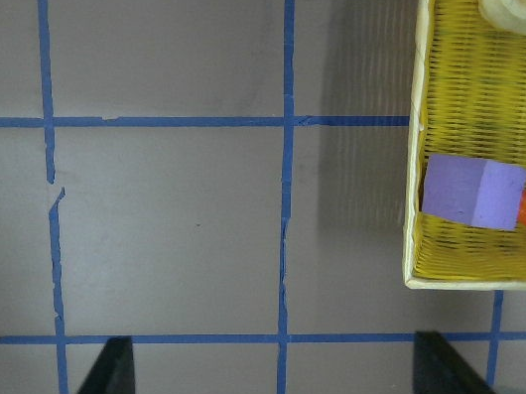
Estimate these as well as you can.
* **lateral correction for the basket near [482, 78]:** Right
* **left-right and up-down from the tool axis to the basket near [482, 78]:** Right: 23.0 cm and up: 12.6 cm
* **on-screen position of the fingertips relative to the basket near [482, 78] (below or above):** Below
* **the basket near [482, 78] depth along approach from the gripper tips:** 31.4 cm
